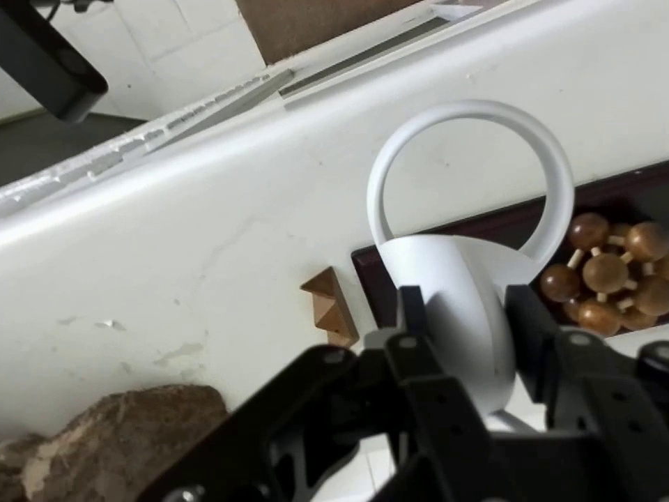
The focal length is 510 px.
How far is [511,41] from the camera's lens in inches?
10.78

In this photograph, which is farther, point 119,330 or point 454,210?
point 119,330

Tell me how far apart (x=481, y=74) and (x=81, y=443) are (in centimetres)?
35.9

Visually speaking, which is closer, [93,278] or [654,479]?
[654,479]

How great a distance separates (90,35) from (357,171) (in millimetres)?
1549

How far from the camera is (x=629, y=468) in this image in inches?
2.91

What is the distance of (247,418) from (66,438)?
0.340 metres

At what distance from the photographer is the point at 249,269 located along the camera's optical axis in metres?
0.360

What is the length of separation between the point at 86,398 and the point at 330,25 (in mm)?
1298

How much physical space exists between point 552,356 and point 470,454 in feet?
0.190

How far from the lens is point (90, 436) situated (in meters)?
0.373

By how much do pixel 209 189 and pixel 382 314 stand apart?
14.3cm

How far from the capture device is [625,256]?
269 mm

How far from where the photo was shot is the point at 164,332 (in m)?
0.393

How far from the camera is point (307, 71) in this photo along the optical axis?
136.5 centimetres

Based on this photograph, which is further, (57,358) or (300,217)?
(57,358)

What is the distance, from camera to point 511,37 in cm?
27.4

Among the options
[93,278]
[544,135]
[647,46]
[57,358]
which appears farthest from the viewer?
[57,358]

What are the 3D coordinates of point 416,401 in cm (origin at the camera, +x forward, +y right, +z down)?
(9.5, 1.5, 2.8)

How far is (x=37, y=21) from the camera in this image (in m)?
0.340

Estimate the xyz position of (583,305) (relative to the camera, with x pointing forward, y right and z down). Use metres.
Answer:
(0.279, 0.141, 0.031)

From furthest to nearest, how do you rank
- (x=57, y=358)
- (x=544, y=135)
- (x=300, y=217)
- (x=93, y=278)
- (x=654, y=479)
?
(x=57, y=358) → (x=93, y=278) → (x=300, y=217) → (x=544, y=135) → (x=654, y=479)

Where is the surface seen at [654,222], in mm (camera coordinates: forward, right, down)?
(291, 191, -17)
